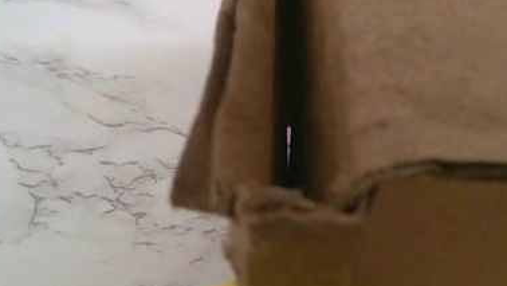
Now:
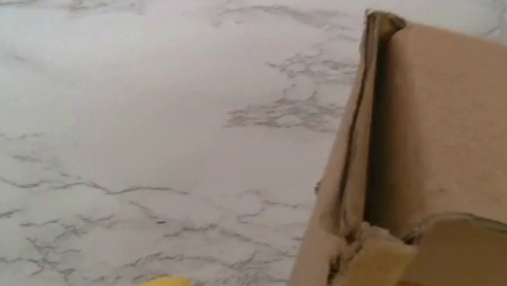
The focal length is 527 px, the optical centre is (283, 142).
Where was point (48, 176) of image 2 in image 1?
[134, 118]
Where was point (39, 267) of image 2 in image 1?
[112, 207]
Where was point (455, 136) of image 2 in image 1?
moved
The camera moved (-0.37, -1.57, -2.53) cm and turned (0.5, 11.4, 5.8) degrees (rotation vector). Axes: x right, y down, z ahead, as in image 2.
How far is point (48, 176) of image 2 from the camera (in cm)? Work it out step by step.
Same point in image 1: (134, 118)
Lens distortion: small
Without the rotation = (134, 118) rotated by (-0.5, -11.4, -5.8) degrees = (11, 143)
Disparity in x = 11 - 48 = -37 px
Pixels from centre = 11 - 283 = -272 px
Depth = (focal length * move right - pixels from centre * move ahead) / disparity = (527 * (-0.37) - (-272) * (-2.53)) / (-37) = (-194.99 - 688.16) / (-37) = -883.15 / (-37) = 23.9 cm
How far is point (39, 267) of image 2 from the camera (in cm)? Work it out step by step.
Same point in image 1: (112, 207)
Lens distortion: small
Without the rotation = (112, 207) rotated by (-0.5, -11.4, -5.8) degrees = (-5, 242)
Disparity in x = -5 - 39 = -44 px
Pixels from centre = -5 - 283 = -288 px
Depth = (focal length * move right - pixels from centre * move ahead) / disparity = (527 * (-0.37) - (-288) * (-2.53)) / (-44) = (-194.99 - 728.64) / (-44) = -923.63 / (-44) = 21.0 cm
